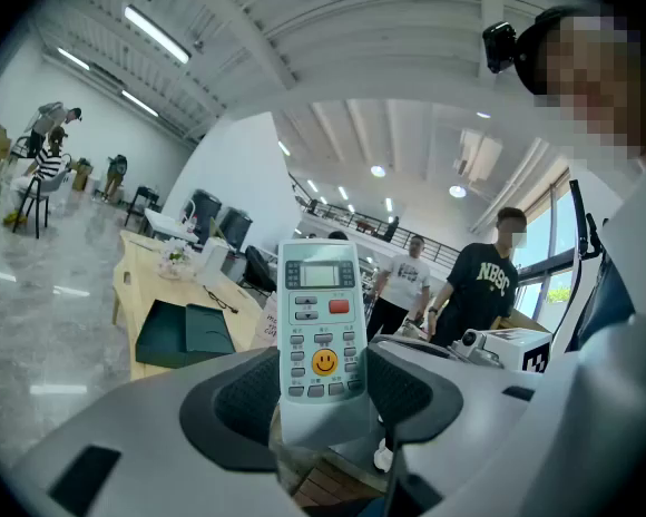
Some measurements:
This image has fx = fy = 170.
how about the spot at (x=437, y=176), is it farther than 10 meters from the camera No.
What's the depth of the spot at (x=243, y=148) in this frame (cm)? It's 295.6 centimeters away.
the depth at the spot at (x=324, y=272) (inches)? It's about 3.9 inches away.
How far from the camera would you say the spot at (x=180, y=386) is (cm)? That's 3.9 centimeters.
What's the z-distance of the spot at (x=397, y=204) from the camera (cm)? Around 595.9 centimeters.
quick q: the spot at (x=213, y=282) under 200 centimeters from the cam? Yes.
